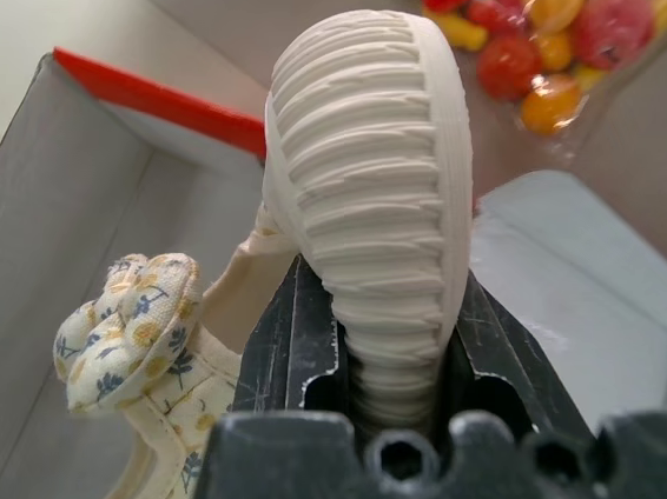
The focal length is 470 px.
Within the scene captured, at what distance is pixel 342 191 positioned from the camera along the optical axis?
6.1 cm

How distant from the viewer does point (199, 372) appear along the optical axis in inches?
4.19

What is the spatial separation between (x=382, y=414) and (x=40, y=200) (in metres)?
0.197

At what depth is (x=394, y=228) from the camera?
0.197ft

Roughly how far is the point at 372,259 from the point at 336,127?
19mm

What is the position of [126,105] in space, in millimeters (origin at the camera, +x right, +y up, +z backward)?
(-90, 63, -200)

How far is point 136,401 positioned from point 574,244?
0.199 metres

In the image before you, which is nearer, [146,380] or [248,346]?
[248,346]

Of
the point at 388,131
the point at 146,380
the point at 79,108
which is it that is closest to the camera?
the point at 388,131

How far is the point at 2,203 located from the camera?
0.185 meters

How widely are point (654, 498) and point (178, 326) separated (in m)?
0.088

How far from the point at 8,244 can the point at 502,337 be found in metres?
0.206

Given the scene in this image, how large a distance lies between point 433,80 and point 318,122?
0.054ft

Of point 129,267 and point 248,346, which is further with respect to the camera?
point 129,267

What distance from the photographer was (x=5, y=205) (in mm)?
186

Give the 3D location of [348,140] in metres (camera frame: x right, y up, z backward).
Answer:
(0.002, 0.014, -0.061)

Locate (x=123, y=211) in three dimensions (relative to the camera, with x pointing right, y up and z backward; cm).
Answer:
(-11.5, 2.1, -25.4)

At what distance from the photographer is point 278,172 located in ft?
0.227

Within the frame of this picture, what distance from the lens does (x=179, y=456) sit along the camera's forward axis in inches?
4.20

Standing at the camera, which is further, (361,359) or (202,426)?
(202,426)

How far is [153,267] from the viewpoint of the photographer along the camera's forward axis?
0.362 feet

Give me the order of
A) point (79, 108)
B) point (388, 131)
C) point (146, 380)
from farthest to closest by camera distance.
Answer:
point (79, 108) → point (146, 380) → point (388, 131)

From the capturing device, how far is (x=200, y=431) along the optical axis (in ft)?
0.345
